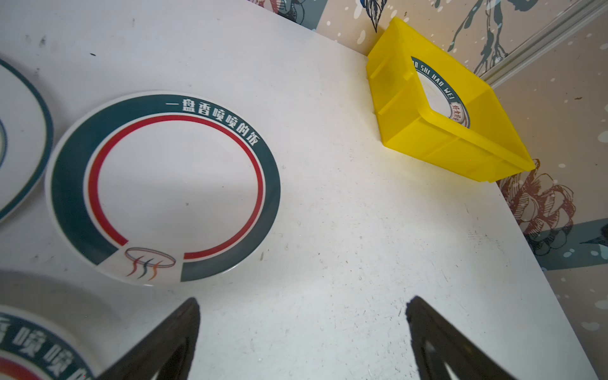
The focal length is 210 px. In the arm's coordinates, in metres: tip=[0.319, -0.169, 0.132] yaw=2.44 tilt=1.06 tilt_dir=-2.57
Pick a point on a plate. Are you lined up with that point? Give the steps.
Plate: at (163, 184)
Going straight down, the gripper lands at: (236, 313)
Offset right in the image ≈ -0.082 m
Offset up in the image ≈ 0.100 m
Image right, in the arm's axes = (cos(yaw), sin(yaw)) = (cos(2.44), sin(2.44)) = (-0.764, 0.645)
Image up, in the arm's axes = (-sin(yaw), cos(yaw)) = (-0.645, -0.764)
Move = offset right · image right + offset up · image up = -0.082 · (-0.764, 0.645) + 0.100 · (-0.645, -0.764) = (-0.002, -0.129) m
Goal = tip + move = (0.319, -0.169) + (-0.002, -0.129) = (0.317, -0.298) m
Length of the move = √((-0.002)² + (-0.129)²) = 0.129 m
Lined up (within 0.02 m)? 0.129 ≥ 0.02, so no
